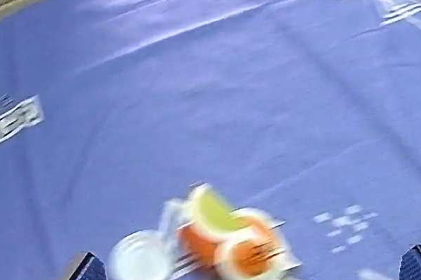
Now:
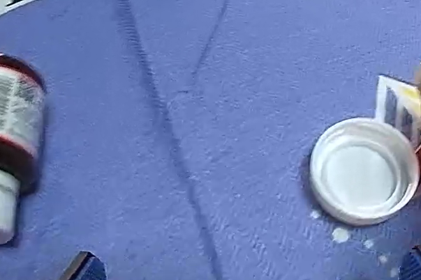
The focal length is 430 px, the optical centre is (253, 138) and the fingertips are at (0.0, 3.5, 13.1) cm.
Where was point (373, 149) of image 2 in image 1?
[151, 249]
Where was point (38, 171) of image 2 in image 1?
out of view
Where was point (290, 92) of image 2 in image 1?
[112, 215]
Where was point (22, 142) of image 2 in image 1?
out of view
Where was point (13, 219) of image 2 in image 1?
out of view
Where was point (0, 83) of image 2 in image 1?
out of view
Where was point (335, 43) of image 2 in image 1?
[145, 178]
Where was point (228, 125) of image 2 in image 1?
[76, 238]
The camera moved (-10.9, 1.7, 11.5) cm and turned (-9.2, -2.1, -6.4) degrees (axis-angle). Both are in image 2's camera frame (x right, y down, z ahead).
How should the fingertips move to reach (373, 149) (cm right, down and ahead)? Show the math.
In image 1: (151, 249)
Lens distortion: small
With the camera's turn undone = (151, 249) rotated by (9.2, 2.1, 6.4) degrees = (162, 167)
Disparity in x = 162 − 373 = -211 px
Pixels from centre = 162 − 253 = -91 px
Depth = (focal length × move right − pixels from centre × move ahead) / disparity = (430 × (-10.9) − (-91) × 11.5) / (-211) = (-4687 − (-1046.5)) / (-211) = -3640.5 / (-211) = 17.3 cm
Right of the camera ≈ 5.0 cm
Down from the camera ≈ 0.4 cm
Offset = (right, down, depth) − fingertips = (5.0, 0.4, 17.3) − (0.0, 3.5, 13.1) = (5.0, -3.1, 4.2) cm
Would closing now pinch that exact spot? no
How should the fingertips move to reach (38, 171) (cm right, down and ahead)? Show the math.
In image 1: out of view, so can't triangulate
Depth by eye ≈ 16.9 cm
Right of the camera ≈ -9.3 cm
Down from the camera ≈ 1.4 cm
Offset = (right, down, depth) − fingertips = (-9.3, 1.4, 16.9) − (0.0, 3.5, 13.1) = (-9.3, -2.1, 3.8) cm
Would closing now pinch that exact spot? no
